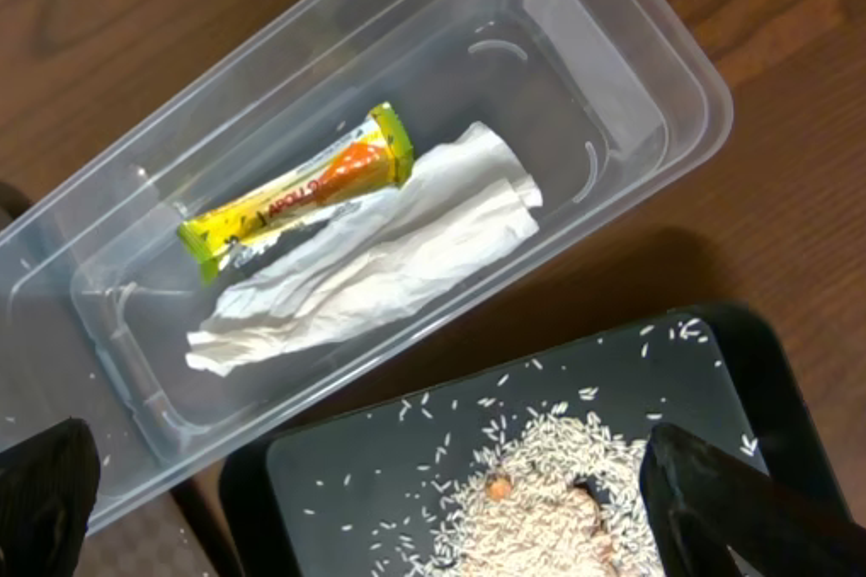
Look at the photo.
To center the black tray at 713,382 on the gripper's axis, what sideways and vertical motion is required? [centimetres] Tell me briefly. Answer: Move the gripper 17.1cm to the right and 9.1cm down.
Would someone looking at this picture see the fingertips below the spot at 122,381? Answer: Yes.
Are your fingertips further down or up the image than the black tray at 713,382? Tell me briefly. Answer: The fingertips are further down in the image.
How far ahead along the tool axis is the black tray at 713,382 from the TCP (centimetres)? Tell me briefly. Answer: Estimated 15.1cm.
